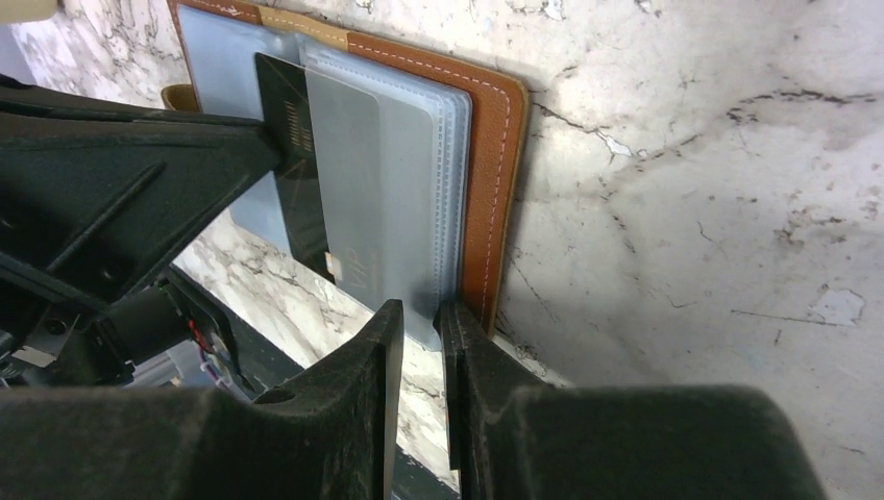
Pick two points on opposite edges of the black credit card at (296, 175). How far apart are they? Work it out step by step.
Actual size ~ 7.9 cm
Endpoints: (278, 59), (312, 269)
Apparent size = sqrt((312 - 278)**2 + (269 - 59)**2) = 213 px
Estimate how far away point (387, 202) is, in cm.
13.6
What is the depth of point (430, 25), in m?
0.112
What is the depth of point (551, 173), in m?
0.108
